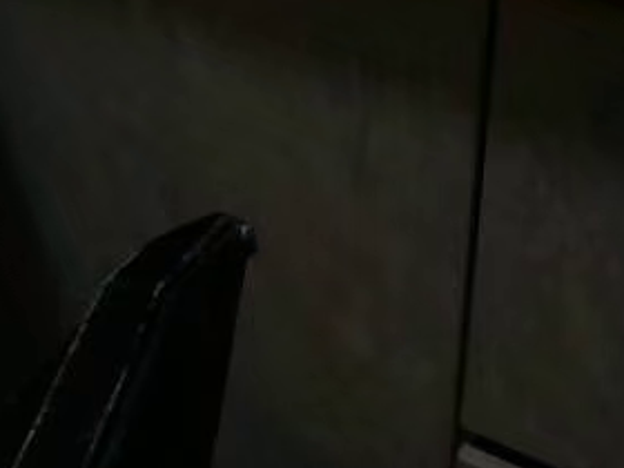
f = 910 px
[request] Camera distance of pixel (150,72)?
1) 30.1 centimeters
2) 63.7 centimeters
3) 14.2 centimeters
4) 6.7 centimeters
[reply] 1
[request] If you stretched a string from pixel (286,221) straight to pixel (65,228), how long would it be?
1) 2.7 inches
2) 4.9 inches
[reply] 2
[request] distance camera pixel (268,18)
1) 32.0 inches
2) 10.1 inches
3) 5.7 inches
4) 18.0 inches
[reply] 2
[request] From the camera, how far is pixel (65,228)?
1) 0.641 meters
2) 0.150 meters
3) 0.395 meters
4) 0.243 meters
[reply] 3
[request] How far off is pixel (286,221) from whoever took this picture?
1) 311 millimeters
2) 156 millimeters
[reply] 1
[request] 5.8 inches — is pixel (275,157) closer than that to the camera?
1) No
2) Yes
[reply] 1
